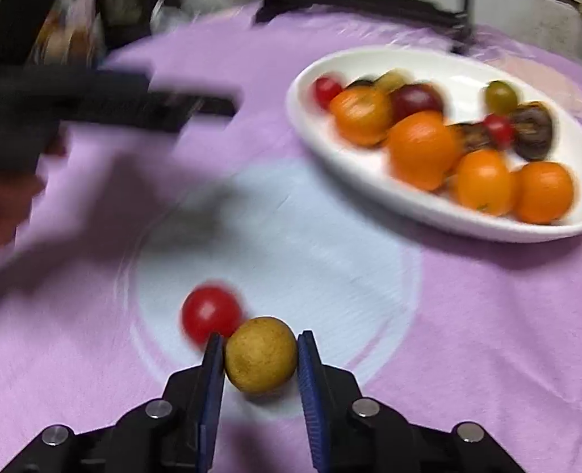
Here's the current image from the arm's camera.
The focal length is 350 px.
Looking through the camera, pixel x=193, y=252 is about 18.4 cm away.
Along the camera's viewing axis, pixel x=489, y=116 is 21.5 cm out.
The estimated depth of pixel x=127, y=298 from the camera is 16.3 cm.
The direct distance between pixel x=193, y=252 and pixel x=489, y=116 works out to 22.3 cm.
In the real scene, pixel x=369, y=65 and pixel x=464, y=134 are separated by 14.5 cm, point to point.
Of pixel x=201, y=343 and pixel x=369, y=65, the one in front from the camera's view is pixel x=201, y=343.
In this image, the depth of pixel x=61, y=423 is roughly 11.6 cm.
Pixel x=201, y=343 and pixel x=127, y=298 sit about 5.8 cm from each other.
